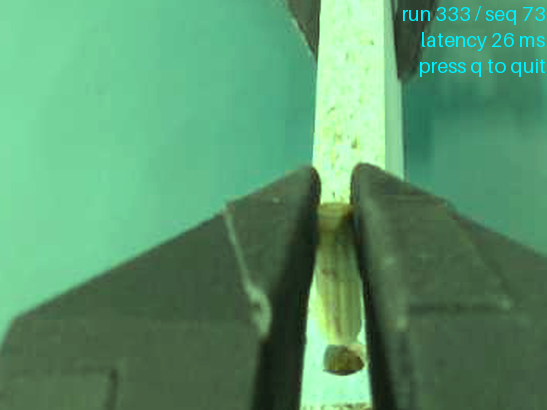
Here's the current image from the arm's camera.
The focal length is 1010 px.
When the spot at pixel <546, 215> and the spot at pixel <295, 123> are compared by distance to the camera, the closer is the spot at pixel <546, 215>.
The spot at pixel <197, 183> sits 12in from the camera.
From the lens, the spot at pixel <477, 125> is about 11in away.
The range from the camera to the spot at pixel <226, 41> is 13in.
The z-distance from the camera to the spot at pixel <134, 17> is 14in.
